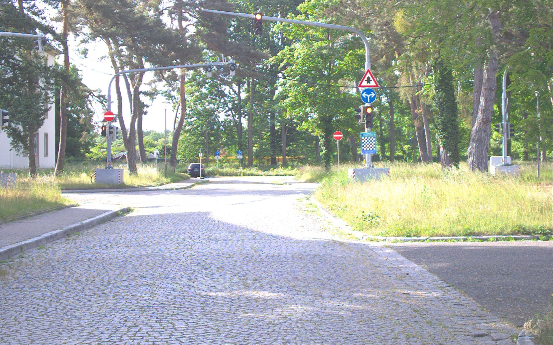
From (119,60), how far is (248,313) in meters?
47.1

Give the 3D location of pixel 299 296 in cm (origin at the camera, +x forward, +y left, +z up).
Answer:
(1086, -28, -140)

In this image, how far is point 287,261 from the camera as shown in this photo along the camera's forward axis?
47.2 ft

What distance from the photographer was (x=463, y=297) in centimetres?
1121

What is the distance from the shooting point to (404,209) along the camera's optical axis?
20.1 m

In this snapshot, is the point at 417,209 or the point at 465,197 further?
the point at 465,197

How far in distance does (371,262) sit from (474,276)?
229 centimetres

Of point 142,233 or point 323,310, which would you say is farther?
point 142,233

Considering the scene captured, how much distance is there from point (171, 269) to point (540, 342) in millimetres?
6443

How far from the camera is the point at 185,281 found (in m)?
12.0

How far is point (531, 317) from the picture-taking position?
32.3 feet

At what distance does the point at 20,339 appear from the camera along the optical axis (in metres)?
8.52

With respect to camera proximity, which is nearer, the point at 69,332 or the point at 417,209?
the point at 69,332

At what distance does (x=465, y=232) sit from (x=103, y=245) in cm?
677

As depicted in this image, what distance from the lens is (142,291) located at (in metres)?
11.4

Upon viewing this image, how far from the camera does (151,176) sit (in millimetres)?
60490

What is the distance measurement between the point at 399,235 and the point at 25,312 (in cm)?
1052

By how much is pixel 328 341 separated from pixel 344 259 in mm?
6856

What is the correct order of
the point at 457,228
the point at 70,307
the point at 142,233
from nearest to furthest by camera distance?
the point at 70,307
the point at 457,228
the point at 142,233

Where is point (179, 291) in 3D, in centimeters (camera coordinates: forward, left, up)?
(1111, 107, -137)

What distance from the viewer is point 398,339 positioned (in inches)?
334

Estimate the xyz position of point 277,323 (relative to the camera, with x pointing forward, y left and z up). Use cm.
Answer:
(906, -3, -141)

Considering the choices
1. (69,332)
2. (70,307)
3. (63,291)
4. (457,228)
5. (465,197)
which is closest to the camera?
(69,332)
